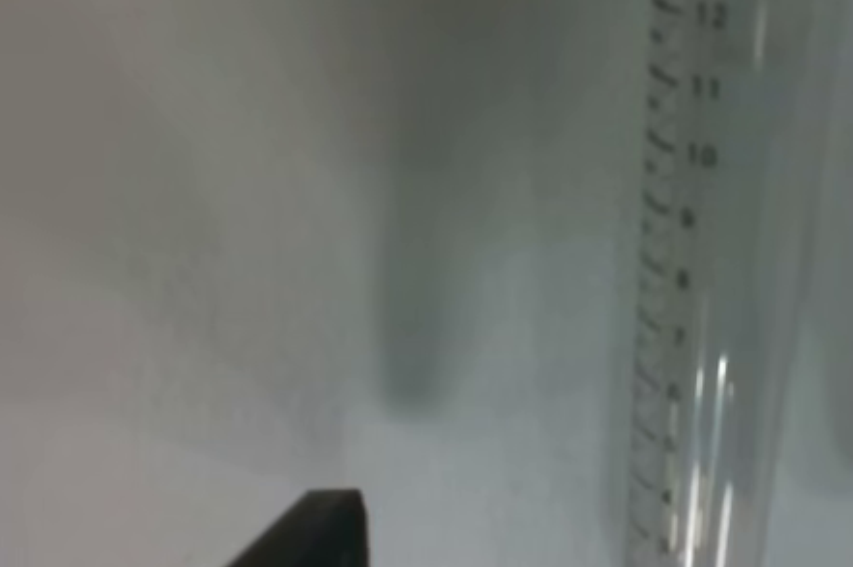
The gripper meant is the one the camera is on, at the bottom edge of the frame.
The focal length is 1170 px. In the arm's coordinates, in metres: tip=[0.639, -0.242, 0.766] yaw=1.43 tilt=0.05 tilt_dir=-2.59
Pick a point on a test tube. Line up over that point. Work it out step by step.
Test tube: pixel (724, 292)
Where the gripper would land: (623, 453)
Gap right in the picture ≈ 0.011 m
Gap up in the picture ≈ 0.021 m
Picture right, in the arm's axes = (cos(yaw), sin(yaw)) = (cos(1.43), sin(1.43)) = (0.140, 0.990)
Picture up, in the arm's axes = (-sin(yaw), cos(yaw)) = (-0.990, 0.140)
Move = gap right * picture right + gap up * picture up = 0.011 * (0.140, 0.990) + 0.021 * (-0.990, 0.140) = (-0.019, 0.014) m
Goal = tip + move = (0.639, -0.242) + (-0.019, 0.014) = (0.620, -0.228) m
Length of the move = sqrt((-0.019)^2 + 0.014^2) = 0.024 m
Lined up to begin with (within 0.02 m)? 0.024 >= 0.02, so no
